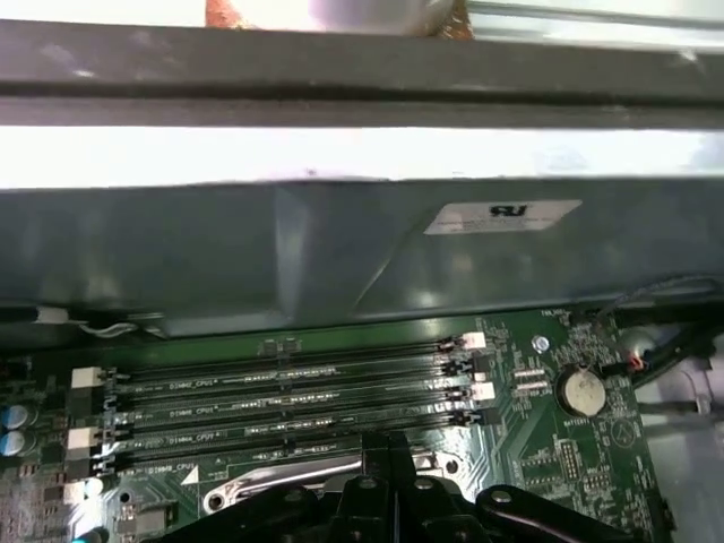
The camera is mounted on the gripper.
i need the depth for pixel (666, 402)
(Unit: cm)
about 22.9 cm
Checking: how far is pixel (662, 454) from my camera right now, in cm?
about 22.0 cm
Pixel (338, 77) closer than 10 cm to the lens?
yes
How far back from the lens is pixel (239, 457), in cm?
about 17.3 cm
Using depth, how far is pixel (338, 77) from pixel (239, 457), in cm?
about 16.0 cm
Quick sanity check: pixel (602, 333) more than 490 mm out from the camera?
no
